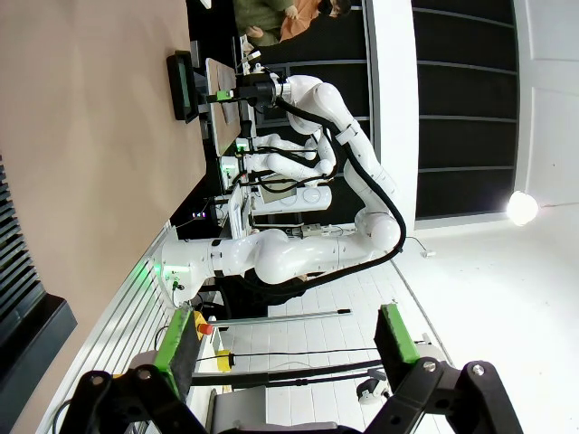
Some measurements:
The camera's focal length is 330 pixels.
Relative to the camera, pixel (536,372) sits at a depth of 2.258 m.
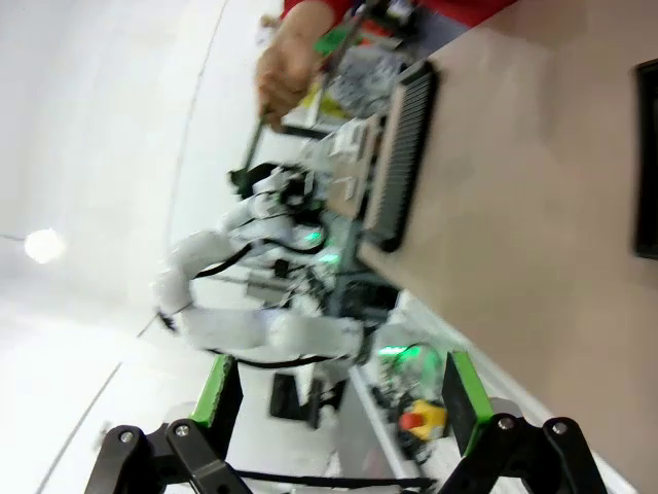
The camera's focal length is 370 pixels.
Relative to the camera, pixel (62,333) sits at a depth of 3.686 m.
